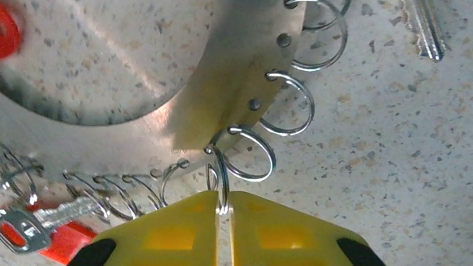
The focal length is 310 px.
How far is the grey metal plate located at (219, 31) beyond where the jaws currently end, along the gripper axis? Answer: About 29 millimeters
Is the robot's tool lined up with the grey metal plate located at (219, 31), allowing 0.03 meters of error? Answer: No
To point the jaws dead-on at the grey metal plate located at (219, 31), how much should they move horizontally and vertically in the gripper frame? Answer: 2 millimeters left, 45 millimeters up
